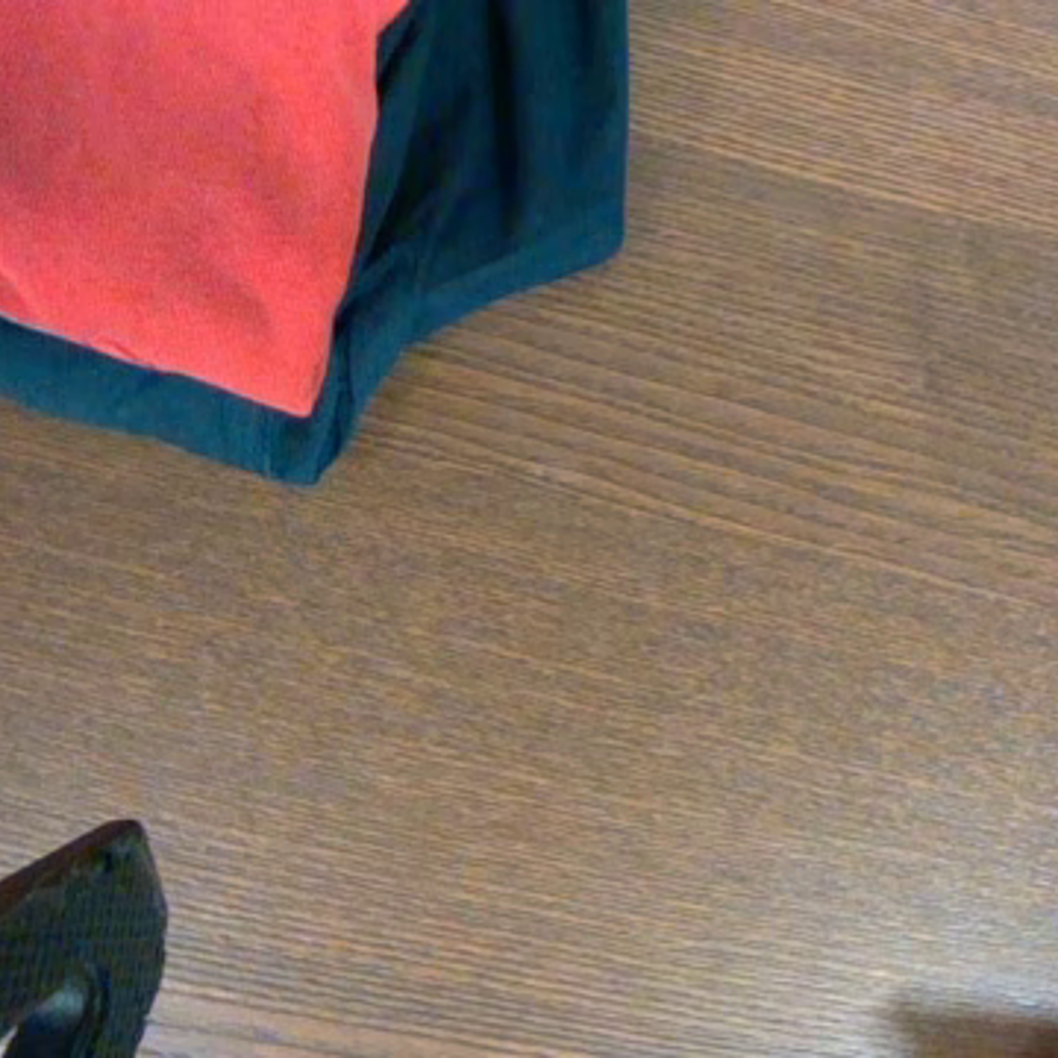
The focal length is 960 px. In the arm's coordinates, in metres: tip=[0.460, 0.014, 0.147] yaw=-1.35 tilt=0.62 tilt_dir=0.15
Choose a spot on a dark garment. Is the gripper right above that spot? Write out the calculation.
Dark garment: pixel (501, 133)
Where the gripper would land: (597, 753)
Gap right in the image ~ -0.028 m
Gap up in the image ~ 0.162 m
Image right, in the arm's axes = (cos(yaw), sin(yaw)) = (cos(-1.35), sin(-1.35)) = (0.219, -0.976)
Image up, in the arm's axes = (-sin(yaw), cos(yaw)) = (0.976, 0.219)
Move = gap right * image right + gap up * image up = -0.028 * (0.219, -0.976) + 0.162 * (0.976, 0.219) = (0.152, 0.063) m
Target = tip + move = (0.460, 0.014) + (0.152, 0.063) = (0.612, 0.077) m
Length of the move = sqrt(0.152**2 + 0.063**2) = 0.165 m
Lined up (within 0.02 m)? 0.165 >= 0.02, so no
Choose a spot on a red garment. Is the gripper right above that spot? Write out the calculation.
Red garment: pixel (89, 157)
Where the gripper would land: (597, 753)
Gap right in the image ~ -0.089 m
Gap up in the image ~ 0.105 m
Image right, in the arm's axes = (cos(yaw), sin(yaw)) = (cos(-1.35), sin(-1.35)) = (0.219, -0.976)
Image up, in the arm's axes = (-sin(yaw), cos(yaw)) = (0.976, 0.219)
Move = gap right * image right + gap up * image up = -0.089 * (0.219, -0.976) + 0.105 * (0.976, 0.219) = (0.083, 0.110) m
Target = tip + move = (0.460, 0.014) + (0.083, 0.110) = (0.543, 0.124) m
Length of the move = sqrt(0.083**2 + 0.110**2) = 0.138 m
Lined up (within 0.02 m)? 0.138 >= 0.02, so no
